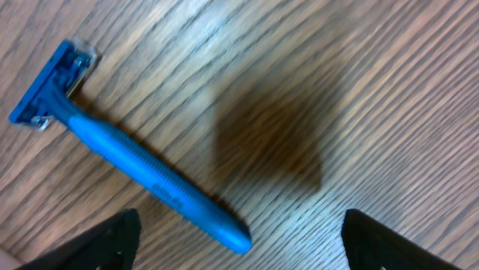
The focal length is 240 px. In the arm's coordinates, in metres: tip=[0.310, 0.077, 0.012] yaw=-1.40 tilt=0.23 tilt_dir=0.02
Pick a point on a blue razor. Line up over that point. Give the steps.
Blue razor: at (46, 105)
Where the gripper would land: (235, 198)
Offset right in the image ≈ -0.075 m
Offset up in the image ≈ 0.045 m
Image right, in the arm's axes = (cos(yaw), sin(yaw)) = (cos(-1.40), sin(-1.40)) = (0.170, -0.985)
Image up, in the arm's axes = (-sin(yaw), cos(yaw)) = (0.985, 0.170)
Move = offset right * image right + offset up * image up = -0.075 * (0.170, -0.985) + 0.045 * (0.985, 0.170) = (0.032, 0.082) m
Goal = tip + move = (0.310, 0.077) + (0.032, 0.082) = (0.342, 0.159) m
Distance to move = sqrt(0.032^2 + 0.082^2) = 0.088 m
Already lined up (within 0.02 m)? 0.088 >= 0.02, so no
